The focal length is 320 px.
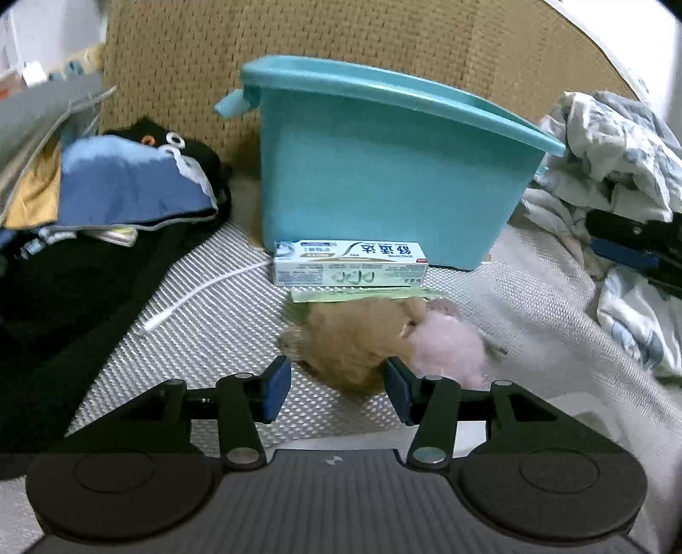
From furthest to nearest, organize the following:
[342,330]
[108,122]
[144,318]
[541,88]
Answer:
[541,88], [108,122], [144,318], [342,330]

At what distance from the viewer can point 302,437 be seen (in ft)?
0.507

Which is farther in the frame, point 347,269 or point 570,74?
point 570,74

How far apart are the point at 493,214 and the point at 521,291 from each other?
0.298 feet

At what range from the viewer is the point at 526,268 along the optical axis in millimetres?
318

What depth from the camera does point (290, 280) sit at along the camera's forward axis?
24.0 cm

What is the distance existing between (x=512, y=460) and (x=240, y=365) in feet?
0.532

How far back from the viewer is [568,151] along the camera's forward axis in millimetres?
319

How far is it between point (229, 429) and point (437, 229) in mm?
236

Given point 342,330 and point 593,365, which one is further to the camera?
point 593,365

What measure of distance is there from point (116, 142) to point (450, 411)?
347mm

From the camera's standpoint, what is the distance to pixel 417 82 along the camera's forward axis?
299 mm

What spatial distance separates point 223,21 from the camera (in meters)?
0.287

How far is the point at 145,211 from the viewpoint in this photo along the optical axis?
22.3 centimetres

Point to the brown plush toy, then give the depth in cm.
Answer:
[358,341], 16.2 cm

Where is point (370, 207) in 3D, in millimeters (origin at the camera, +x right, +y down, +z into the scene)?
(26, -60, 239)

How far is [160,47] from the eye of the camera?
28.6 cm

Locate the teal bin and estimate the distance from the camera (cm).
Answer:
(384, 170), 21.5 cm

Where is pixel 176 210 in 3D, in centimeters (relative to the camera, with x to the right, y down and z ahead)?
(-13.3, -6.2, 23.6)
